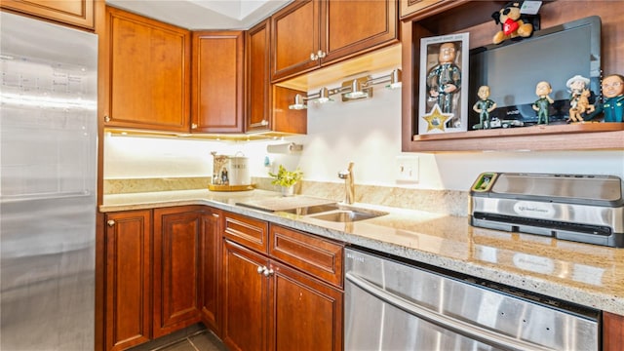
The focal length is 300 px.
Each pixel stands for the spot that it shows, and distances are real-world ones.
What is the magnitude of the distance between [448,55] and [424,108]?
0.76 ft

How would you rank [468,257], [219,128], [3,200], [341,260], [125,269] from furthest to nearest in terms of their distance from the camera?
[219,128], [125,269], [3,200], [341,260], [468,257]

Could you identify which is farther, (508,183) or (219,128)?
(219,128)

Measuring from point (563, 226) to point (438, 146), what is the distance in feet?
1.55

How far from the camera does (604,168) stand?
1031 millimetres

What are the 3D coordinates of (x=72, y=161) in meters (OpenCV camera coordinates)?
(-1.24, -0.07, 1.56)

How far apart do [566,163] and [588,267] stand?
0.55 metres

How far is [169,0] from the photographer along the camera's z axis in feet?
6.30

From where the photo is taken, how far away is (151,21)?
2.05 m

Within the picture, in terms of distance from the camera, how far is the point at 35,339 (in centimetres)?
150

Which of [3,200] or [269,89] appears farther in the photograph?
[269,89]

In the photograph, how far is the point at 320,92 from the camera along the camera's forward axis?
1877 millimetres

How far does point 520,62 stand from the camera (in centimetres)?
116

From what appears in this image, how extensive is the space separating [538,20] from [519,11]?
0.10 meters

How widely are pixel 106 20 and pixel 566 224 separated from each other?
99.9 inches

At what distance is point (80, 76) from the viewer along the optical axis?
5.19 ft

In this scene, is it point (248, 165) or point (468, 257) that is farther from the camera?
point (248, 165)

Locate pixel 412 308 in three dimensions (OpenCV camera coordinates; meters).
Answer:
(0.29, 0.39, 0.87)

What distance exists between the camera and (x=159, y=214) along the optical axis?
1867 mm

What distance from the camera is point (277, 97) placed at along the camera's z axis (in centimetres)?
205

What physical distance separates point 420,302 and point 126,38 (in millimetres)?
2252

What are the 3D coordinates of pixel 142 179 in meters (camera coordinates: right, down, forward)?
(-1.33, 0.03, 2.37)

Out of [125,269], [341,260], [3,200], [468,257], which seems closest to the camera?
[468,257]
